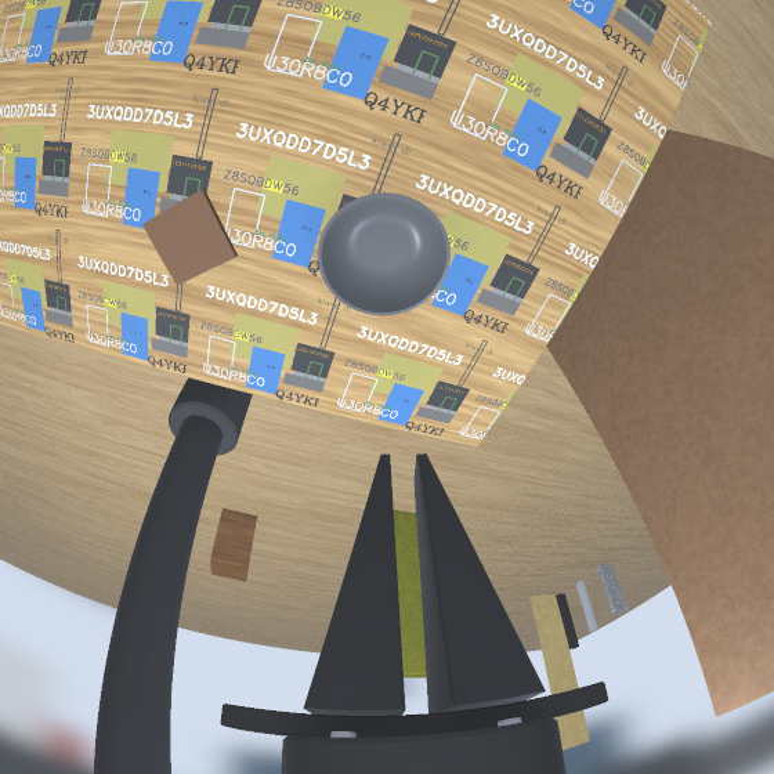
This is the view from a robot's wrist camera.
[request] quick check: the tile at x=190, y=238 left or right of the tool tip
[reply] Left.
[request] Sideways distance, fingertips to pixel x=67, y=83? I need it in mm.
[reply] Left 284 mm.
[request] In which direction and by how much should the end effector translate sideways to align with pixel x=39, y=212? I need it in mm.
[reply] Left 352 mm.
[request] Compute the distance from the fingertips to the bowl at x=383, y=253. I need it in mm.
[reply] 239 mm.
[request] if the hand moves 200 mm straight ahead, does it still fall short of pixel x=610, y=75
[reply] Yes.
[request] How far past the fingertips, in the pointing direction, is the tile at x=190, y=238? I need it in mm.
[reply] 234 mm.
